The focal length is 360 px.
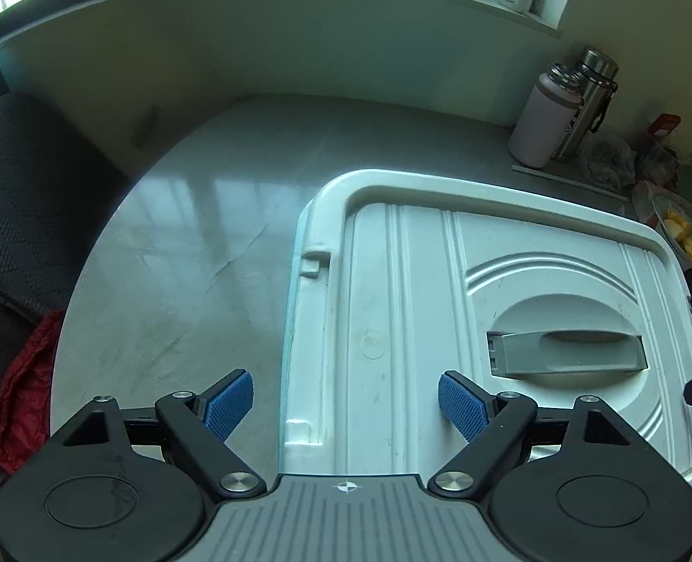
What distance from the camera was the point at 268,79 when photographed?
1.889 ft

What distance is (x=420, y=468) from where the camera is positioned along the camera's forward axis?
140 millimetres

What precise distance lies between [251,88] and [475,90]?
1.331 ft

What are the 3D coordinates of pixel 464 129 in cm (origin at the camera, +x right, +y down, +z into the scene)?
(21.3, -27.5, 59.8)

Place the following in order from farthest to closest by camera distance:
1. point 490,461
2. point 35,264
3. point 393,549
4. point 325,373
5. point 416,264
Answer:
point 35,264
point 416,264
point 325,373
point 490,461
point 393,549

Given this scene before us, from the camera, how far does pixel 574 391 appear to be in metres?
0.171

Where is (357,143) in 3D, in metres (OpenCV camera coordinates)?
(0.017, -0.213, 0.539)

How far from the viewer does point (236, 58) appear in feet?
1.752

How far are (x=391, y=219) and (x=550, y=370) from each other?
0.409ft

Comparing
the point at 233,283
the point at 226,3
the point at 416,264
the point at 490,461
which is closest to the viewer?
the point at 490,461

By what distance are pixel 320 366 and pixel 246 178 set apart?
382 millimetres

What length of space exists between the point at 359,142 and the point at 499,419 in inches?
20.57

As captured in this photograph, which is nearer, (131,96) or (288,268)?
(288,268)

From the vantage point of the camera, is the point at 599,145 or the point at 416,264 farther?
the point at 599,145

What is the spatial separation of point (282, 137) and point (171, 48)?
0.294 metres

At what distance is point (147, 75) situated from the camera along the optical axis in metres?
0.542

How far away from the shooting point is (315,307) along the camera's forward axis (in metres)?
0.176

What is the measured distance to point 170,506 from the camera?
0.049 m

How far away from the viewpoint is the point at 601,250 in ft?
0.741

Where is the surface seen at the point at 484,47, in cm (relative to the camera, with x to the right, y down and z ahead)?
(23.2, -39.5, 49.3)

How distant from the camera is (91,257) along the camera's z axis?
380mm

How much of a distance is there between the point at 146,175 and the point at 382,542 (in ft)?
1.800
